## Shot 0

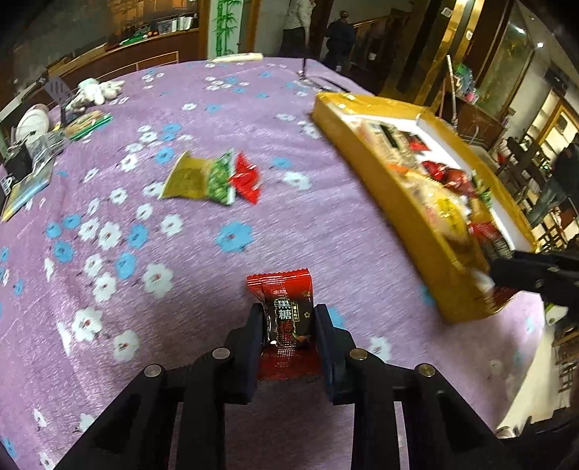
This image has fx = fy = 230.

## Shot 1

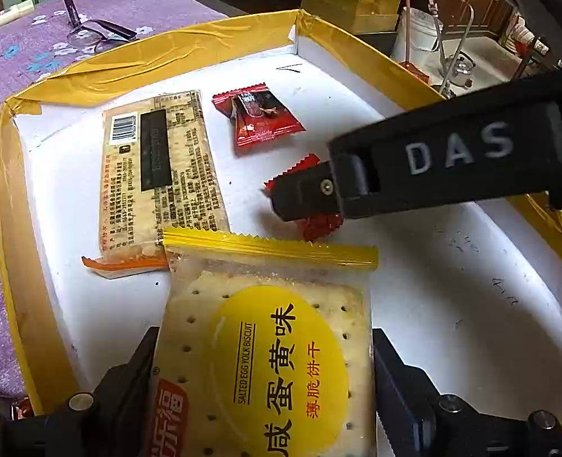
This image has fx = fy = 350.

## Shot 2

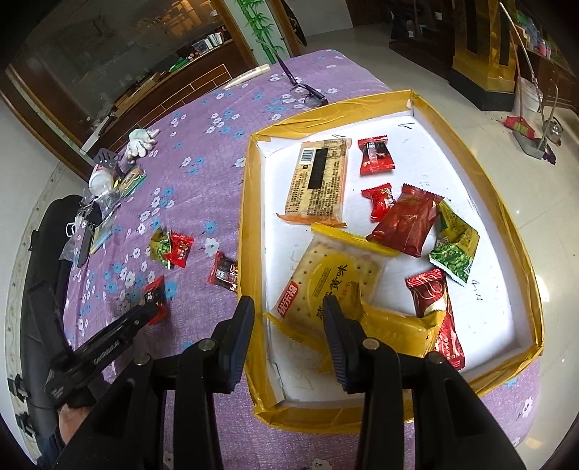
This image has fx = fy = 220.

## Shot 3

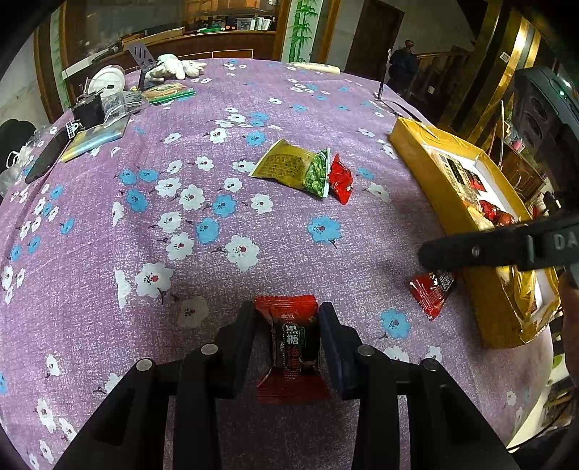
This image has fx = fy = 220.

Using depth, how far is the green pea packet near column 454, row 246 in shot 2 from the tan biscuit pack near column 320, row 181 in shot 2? About 14.1 cm
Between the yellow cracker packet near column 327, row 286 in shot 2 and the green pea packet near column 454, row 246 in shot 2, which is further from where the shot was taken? The yellow cracker packet
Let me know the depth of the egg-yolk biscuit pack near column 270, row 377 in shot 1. About 9.1 cm
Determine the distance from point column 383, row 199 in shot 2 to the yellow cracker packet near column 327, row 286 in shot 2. About 9.3 cm
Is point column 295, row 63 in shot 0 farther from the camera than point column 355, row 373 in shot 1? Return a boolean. True
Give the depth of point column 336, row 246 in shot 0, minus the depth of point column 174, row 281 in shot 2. -8.5 cm
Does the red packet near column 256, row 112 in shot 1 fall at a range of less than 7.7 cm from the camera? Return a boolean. False
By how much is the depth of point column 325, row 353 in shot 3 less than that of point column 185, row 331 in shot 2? 13.2 cm
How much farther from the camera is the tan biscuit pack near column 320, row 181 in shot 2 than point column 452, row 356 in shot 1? 8.3 cm
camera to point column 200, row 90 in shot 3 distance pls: About 29.2 cm
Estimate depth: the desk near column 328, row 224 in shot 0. About 18.6 cm
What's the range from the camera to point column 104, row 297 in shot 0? About 11.3 cm
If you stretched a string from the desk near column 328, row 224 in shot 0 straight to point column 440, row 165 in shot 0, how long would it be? About 20.1 cm
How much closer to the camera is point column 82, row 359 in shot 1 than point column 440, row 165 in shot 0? 13.1 cm
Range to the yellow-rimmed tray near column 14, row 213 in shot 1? About 12.2 cm
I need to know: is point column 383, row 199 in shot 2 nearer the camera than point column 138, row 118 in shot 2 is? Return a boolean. True
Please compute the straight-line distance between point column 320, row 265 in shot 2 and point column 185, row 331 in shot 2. About 17.1 cm
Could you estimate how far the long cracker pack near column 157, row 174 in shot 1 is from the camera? About 15.3 cm
